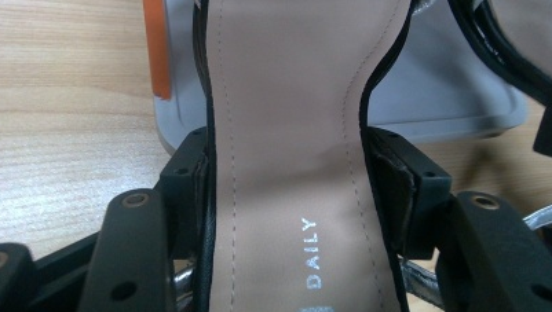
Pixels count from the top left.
1. What's the camera depth reading for the box wall located at (428,98)? Tell me briefly.
Approximately 7.1 inches.
2. What depth does the camera see the point at (86,205) at? Answer in a sentence.
It's about 4.5 inches away.
3. Would the point at (405,73) be more than 5 inches from the camera in this shot? (yes/no)
Yes
4. For the point at (443,190) and the point at (88,91), which is farther from the camera? Answer in a sentence.
The point at (88,91), it's more distant.
5. please estimate depth for the point at (432,217)
Answer in a sentence.
The point at (432,217) sits about 3.0 inches away.
6. Give me the range from the camera to the point at (190,85). Tell me briefly.
Somewhere near 5.3 inches.
